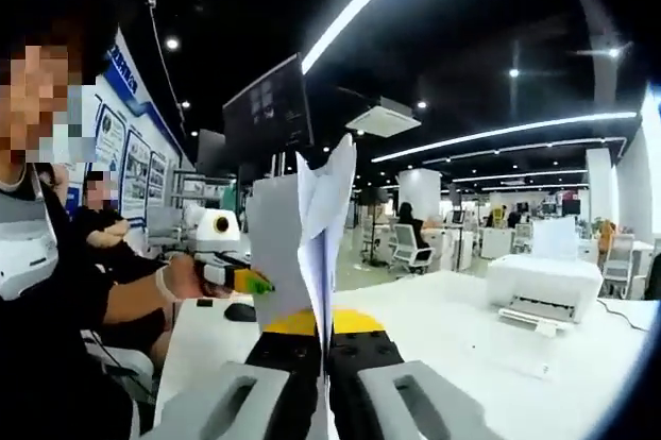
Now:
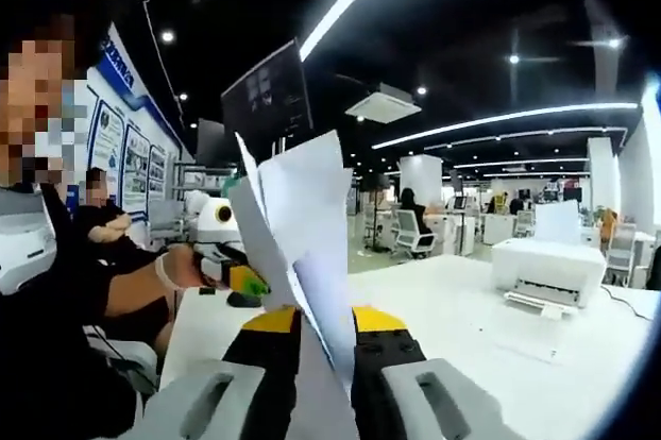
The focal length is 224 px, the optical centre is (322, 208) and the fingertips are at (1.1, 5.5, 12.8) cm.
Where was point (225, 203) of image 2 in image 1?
[223, 214]
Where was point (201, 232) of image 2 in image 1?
[200, 242]
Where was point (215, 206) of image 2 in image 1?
[213, 217]
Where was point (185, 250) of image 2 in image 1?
[186, 259]
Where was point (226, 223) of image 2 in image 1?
[224, 233]
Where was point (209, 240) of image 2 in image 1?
[209, 250]
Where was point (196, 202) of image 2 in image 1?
[194, 214]
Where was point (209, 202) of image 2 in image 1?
[207, 214]
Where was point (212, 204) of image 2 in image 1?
[210, 216]
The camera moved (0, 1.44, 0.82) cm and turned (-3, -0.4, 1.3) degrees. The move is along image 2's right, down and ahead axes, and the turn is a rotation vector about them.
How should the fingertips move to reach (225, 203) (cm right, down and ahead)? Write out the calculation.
In image 1: (223, 214)
Lens distortion: small
With the camera's turn undone = (223, 214) rotated by (3, 0.4, -1.3) degrees = (225, 204)
Shift in y = 204 − 203 = 1 px, too small to triangulate
Estimated depth ≈ 29.7 cm
Right of the camera ≈ -13.8 cm
Down from the camera ≈ -0.7 cm
Offset = (right, down, depth) − fingertips = (-13.8, -0.7, 29.7) − (1.1, 5.5, 12.8) = (-14.9, -6.2, 16.9) cm
Between the fingers? no
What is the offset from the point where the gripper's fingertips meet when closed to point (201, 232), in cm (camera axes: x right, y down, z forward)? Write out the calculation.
In image 1: (200, 242)
Lens distortion: too large to triangulate
Estimated depth ≈ 27.0 cm
Right of the camera ≈ -16.4 cm
Down from the camera ≈ 3.3 cm
Offset = (right, down, depth) − fingertips = (-16.4, 3.3, 27.0) − (1.1, 5.5, 12.8) = (-17.5, -2.2, 14.2) cm
Between the fingers? no
